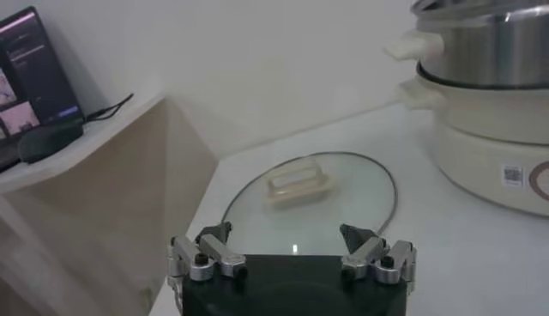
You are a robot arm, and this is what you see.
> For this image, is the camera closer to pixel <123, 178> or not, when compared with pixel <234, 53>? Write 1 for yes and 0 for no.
0
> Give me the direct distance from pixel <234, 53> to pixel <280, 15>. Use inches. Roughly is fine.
5
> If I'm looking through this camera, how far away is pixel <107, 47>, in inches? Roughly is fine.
25
